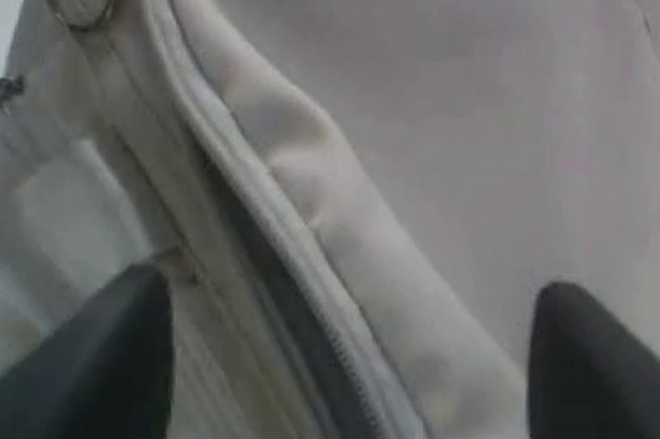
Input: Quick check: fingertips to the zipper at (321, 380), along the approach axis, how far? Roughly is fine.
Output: 2 in
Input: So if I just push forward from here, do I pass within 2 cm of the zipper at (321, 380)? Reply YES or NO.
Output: NO
